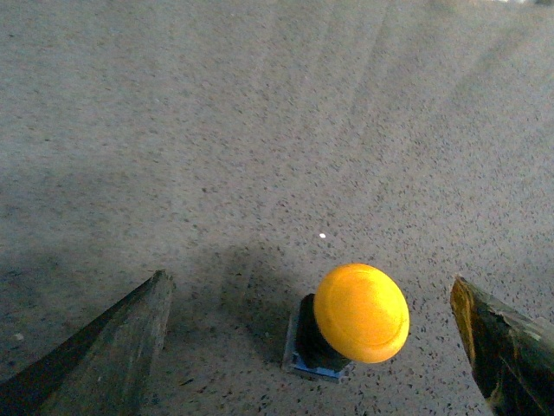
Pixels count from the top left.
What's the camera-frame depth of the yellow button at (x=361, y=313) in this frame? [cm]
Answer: 12.9 cm
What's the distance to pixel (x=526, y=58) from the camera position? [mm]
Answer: 458 mm
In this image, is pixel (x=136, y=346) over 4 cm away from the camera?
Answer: yes
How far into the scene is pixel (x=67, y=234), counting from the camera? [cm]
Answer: 19.7 cm
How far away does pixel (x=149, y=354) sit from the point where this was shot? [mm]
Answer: 88 mm
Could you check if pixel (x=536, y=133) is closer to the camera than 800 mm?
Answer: yes
